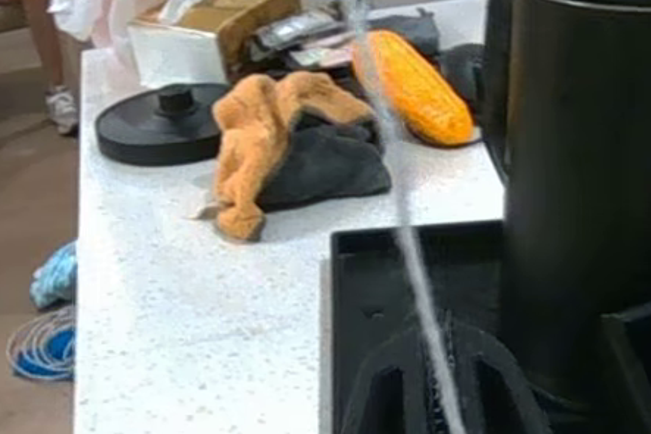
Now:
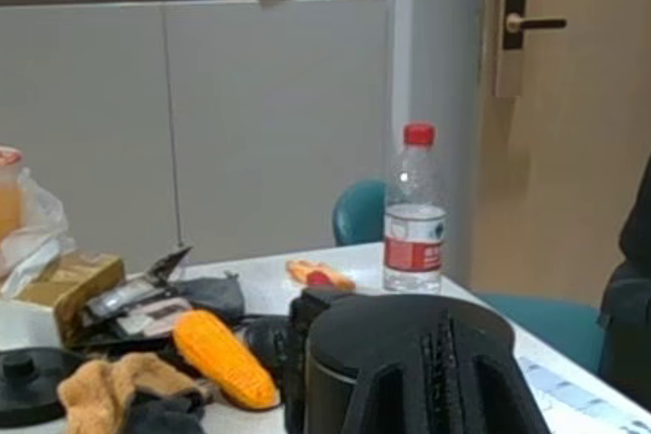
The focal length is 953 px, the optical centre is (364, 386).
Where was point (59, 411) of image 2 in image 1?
[216, 140]
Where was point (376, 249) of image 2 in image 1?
out of view
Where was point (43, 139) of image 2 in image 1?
out of view
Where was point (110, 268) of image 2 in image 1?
out of view
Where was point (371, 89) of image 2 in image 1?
out of view
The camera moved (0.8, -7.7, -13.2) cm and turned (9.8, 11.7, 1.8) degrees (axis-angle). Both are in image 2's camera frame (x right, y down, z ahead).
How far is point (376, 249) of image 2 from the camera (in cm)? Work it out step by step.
In image 1: out of view, so can't triangulate
Estimated depth ≈ 126.0 cm
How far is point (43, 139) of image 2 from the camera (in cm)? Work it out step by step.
In image 1: out of view, so can't triangulate
Estimated depth ≈ 195.4 cm
